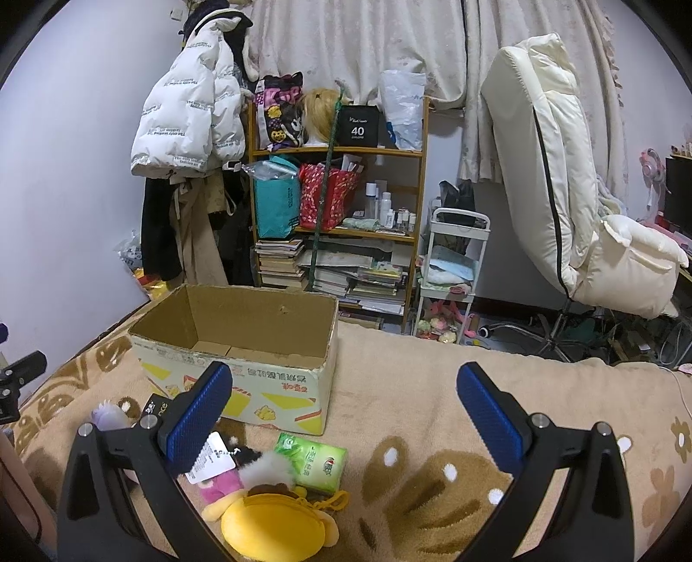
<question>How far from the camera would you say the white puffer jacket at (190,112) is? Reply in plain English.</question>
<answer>Relative to the camera, the white puffer jacket at (190,112) sits at a depth of 0.635m.</answer>
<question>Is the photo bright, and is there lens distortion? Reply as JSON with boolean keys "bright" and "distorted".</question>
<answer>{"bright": true, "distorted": true}</answer>
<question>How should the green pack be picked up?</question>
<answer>Grip it gently by its sides so the soft pack isn't crushed.</answer>
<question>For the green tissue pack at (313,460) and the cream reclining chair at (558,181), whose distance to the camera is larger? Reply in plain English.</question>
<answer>Between the green tissue pack at (313,460) and the cream reclining chair at (558,181), the one lying at greater depth is the cream reclining chair.</answer>
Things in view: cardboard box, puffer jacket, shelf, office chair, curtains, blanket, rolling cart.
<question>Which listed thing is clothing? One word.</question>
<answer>Jacket</answer>
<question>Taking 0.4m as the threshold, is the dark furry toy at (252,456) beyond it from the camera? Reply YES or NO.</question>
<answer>NO</answer>
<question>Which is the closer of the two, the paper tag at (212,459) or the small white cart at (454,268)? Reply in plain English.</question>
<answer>Of the paper tag at (212,459) and the small white cart at (454,268), the shallower in depth is the paper tag.</answer>
